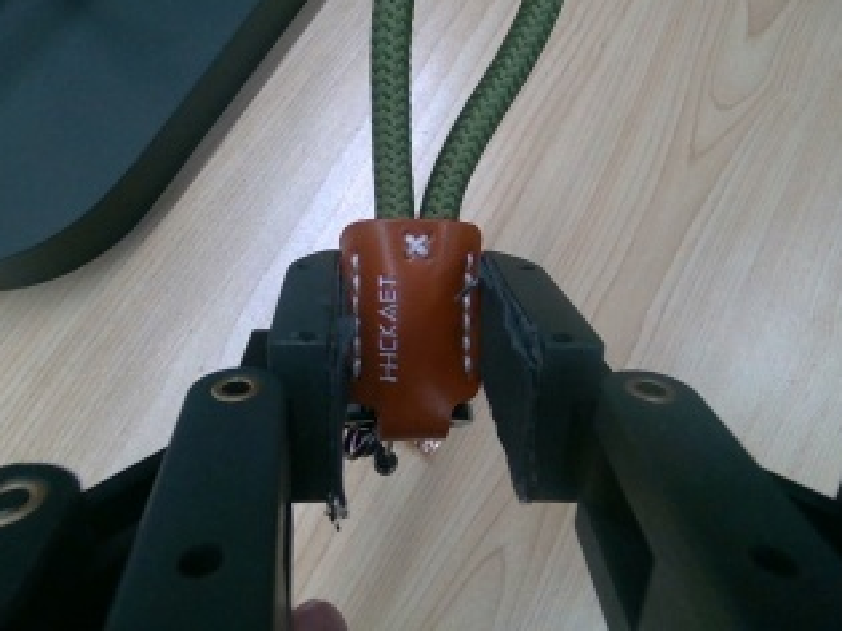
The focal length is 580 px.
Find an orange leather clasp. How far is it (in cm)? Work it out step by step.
Position in the image: (410, 258)
Opposite edges: (411, 220), (411, 437)
Size in the image = 437 − 220 = 217 px
Real size ≈ 3.8 cm
Depth = focal length × real size / size in the image = 580 × 3.8 / 217 = 10.2 cm
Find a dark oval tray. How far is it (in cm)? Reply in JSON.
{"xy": [14, 108], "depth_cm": 24.6}
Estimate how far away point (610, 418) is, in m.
0.072
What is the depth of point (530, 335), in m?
0.082
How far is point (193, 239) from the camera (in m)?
0.234
